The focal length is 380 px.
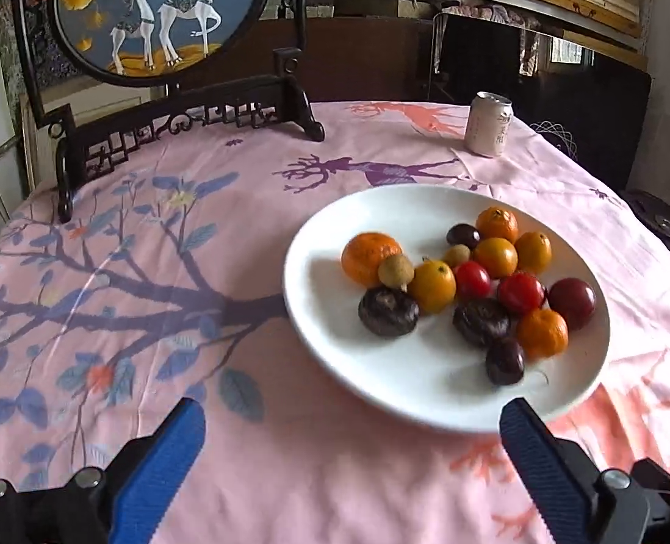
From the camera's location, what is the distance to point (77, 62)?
13.20 inches

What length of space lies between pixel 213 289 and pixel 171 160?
0.28 metres

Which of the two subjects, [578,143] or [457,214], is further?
[578,143]

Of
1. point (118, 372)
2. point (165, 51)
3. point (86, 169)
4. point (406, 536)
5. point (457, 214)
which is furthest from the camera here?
point (86, 169)

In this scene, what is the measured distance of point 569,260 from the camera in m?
0.29

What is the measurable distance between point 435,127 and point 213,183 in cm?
38.3

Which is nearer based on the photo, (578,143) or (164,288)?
(164,288)

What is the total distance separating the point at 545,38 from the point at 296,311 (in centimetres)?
131.2

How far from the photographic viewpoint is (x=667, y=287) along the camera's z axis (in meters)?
0.29

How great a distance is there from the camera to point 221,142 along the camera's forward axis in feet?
1.70

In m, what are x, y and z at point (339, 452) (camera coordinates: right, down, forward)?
(0.002, 0.103, 0.198)

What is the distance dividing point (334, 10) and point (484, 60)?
0.55 m

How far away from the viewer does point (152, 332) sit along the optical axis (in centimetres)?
26.0

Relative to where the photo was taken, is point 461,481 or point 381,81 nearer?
point 461,481

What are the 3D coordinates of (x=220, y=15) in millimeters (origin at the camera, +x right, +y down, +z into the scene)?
(-160, -354, 410)

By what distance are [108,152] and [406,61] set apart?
961 mm

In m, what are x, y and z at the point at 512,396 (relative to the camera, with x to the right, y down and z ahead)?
(0.115, 0.079, 0.214)

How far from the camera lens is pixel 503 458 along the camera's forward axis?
189mm

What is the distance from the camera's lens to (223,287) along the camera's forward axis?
0.29 metres

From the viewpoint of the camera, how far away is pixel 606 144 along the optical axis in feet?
3.72

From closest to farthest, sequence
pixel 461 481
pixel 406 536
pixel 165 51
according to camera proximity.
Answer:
pixel 406 536, pixel 461 481, pixel 165 51

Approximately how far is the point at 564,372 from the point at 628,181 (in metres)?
1.57

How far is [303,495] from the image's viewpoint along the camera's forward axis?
0.18 metres
